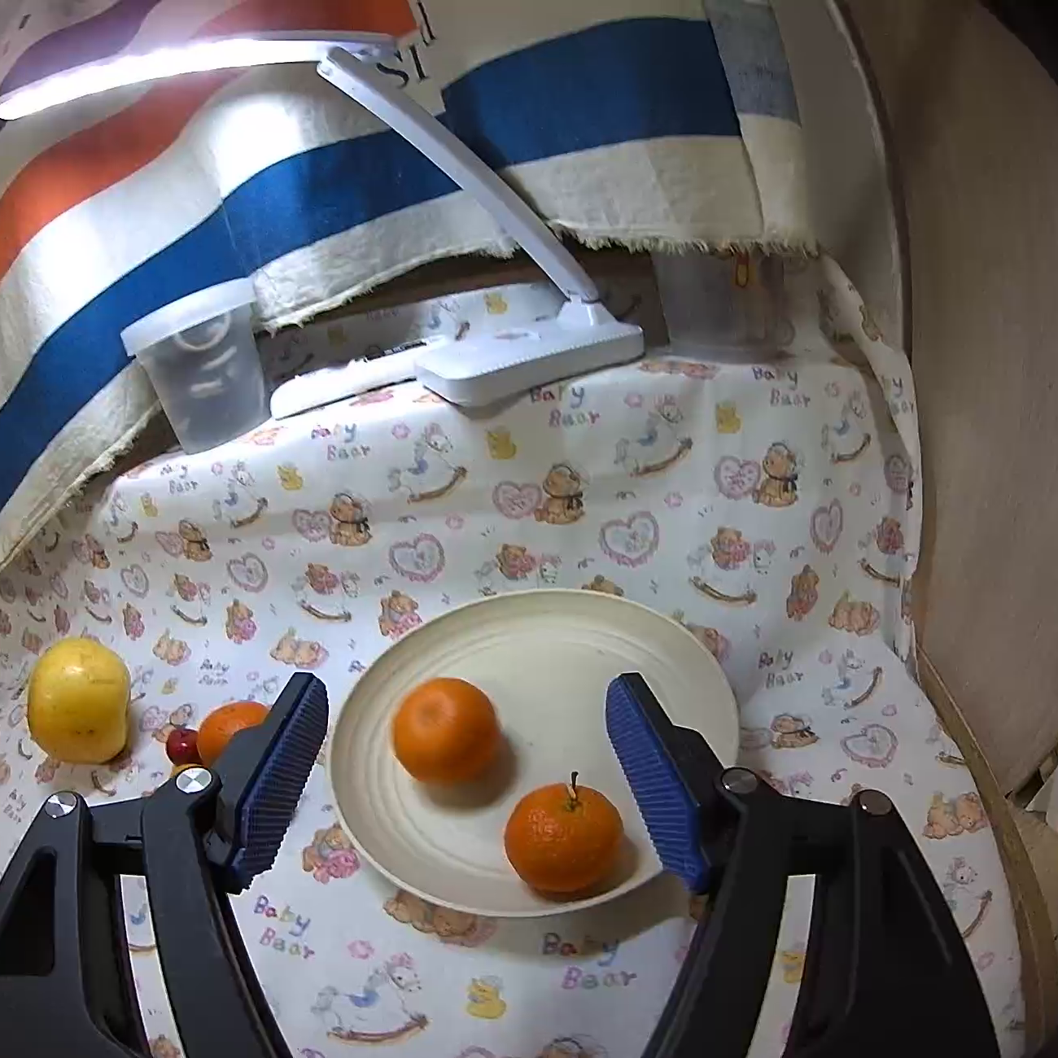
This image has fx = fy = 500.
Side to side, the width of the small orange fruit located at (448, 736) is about 1.9in.
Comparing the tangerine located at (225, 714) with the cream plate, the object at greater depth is the cream plate.
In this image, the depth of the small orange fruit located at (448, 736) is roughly 8.2in.
